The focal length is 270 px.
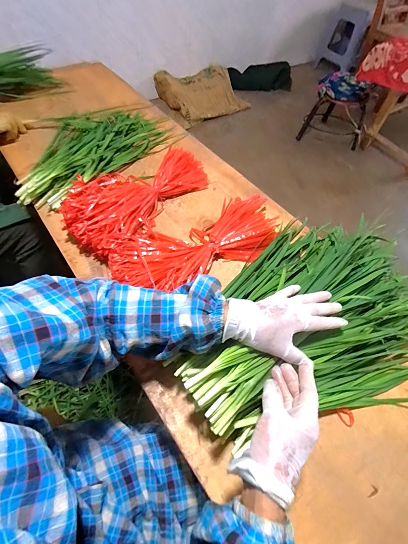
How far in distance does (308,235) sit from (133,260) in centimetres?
35.7

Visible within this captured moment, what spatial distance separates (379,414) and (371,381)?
0.046m

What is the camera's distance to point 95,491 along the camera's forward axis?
0.381 m

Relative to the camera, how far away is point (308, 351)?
15.07 inches

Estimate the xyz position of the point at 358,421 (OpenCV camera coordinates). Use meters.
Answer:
(0.224, 0.217, 0.396)

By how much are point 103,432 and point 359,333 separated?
446 millimetres

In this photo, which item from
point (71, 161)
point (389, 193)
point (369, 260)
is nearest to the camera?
point (369, 260)

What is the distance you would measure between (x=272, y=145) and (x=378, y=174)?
62.1 centimetres

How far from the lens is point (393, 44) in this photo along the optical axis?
3.925 ft

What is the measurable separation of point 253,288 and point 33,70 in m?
0.958

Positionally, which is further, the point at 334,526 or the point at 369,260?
the point at 369,260

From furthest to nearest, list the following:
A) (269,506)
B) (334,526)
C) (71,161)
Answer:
(71,161)
(334,526)
(269,506)

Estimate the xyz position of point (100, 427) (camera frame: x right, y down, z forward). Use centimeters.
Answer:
(-18.1, 27.1, 47.7)

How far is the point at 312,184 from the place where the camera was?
4.946 ft

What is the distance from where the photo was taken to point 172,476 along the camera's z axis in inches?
17.40

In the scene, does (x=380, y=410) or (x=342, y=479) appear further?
(x=380, y=410)

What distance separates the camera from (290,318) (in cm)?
34.5

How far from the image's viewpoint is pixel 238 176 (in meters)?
0.678

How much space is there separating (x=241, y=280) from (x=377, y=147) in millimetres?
1687

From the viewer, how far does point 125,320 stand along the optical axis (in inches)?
12.91

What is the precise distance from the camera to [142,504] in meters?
0.405

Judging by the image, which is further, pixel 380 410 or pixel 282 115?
pixel 282 115

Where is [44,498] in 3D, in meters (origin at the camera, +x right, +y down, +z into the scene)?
(-0.126, 0.178, 0.215)
